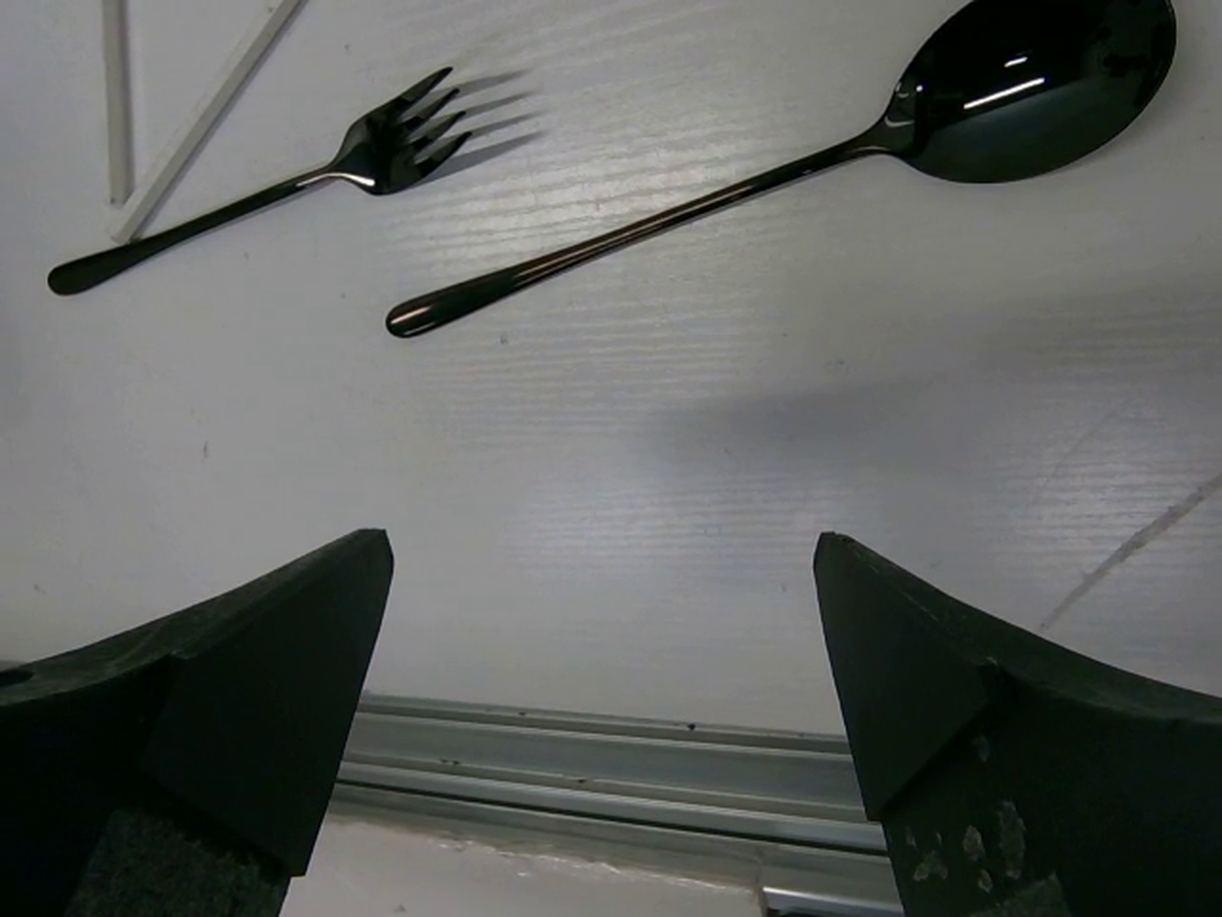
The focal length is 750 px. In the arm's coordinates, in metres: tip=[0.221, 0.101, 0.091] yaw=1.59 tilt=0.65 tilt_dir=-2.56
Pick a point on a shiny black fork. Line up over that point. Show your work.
Shiny black fork: pixel (396, 144)
Going straight down, the gripper lands at: (709, 437)
Offset right in the picture ≈ -0.096 m
Offset up in the picture ≈ 0.081 m
Picture right, in the arm's axes = (cos(yaw), sin(yaw)) = (cos(1.59), sin(1.59)) = (-0.019, 1.000)
Picture up, in the arm's axes = (-sin(yaw), cos(yaw)) = (-1.000, -0.019)
Move = offset right × picture right + offset up × picture up = -0.096 × (-0.019, 1.000) + 0.081 × (-1.000, -0.019) = (-0.079, -0.098) m
Goal = tip + move = (0.221, 0.101) + (-0.079, -0.098) = (0.142, 0.003) m
Length of the move = √((-0.079)² + (-0.098)²) = 0.126 m
Lined up before moving (within 0.02 m)? 0.126 ≥ 0.02, so no
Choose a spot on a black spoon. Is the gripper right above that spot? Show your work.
Black spoon: pixel (1020, 86)
Going straight down, the gripper lands at: (709, 437)
Offset right in the picture ≈ 0.067 m
Offset up in the picture ≈ 0.088 m
Picture right, in the arm's axes = (cos(yaw), sin(yaw)) = (cos(1.59), sin(1.59)) = (-0.019, 1.000)
Picture up, in the arm's axes = (-sin(yaw), cos(yaw)) = (-1.000, -0.019)
Move = offset right × picture right + offset up × picture up = 0.067 × (-0.019, 1.000) + 0.088 × (-1.000, -0.019) = (-0.089, 0.065) m
Goal = tip + move = (0.221, 0.101) + (-0.089, 0.065) = (0.132, 0.166) m
Length of the move = √((-0.089)² + 0.065²) = 0.110 m
Lined up (within 0.02 m)? 0.110 ≥ 0.02, so no
